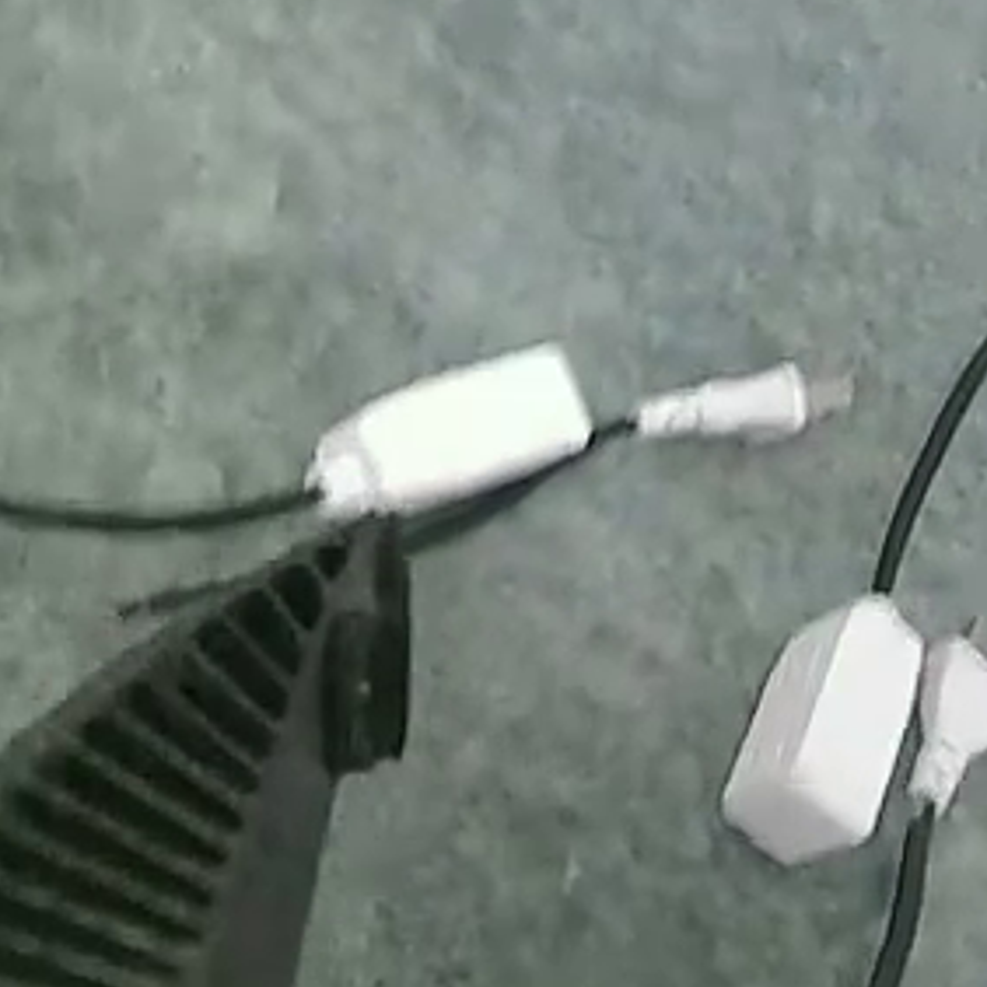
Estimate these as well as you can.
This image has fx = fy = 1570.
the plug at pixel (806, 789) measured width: 3.0 centimeters
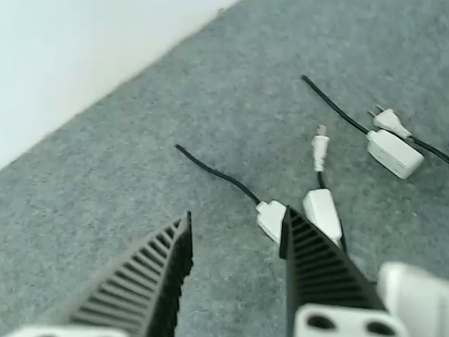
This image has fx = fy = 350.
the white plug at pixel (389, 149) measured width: 3.0 centimeters
